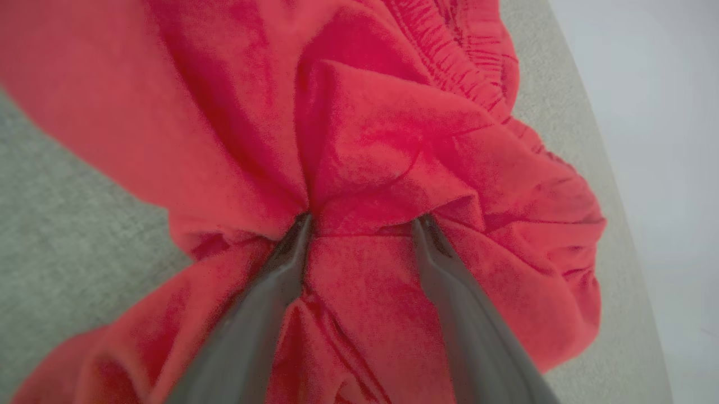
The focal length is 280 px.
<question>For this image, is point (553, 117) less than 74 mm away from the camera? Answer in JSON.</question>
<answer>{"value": false}</answer>
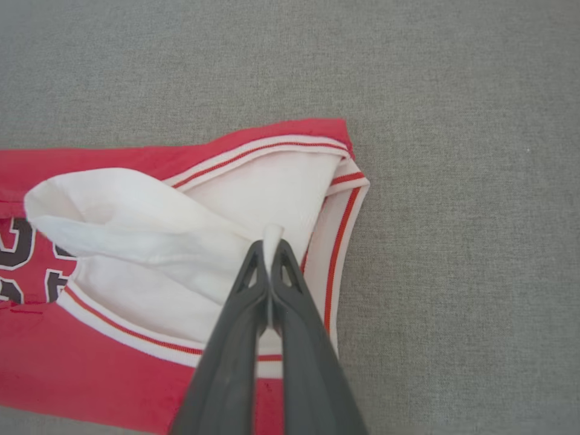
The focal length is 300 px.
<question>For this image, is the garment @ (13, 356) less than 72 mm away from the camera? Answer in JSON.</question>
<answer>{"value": false}</answer>
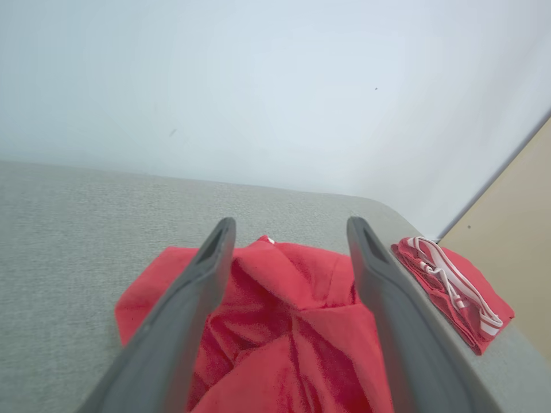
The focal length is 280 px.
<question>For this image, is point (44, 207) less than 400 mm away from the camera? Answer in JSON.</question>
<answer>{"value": true}</answer>
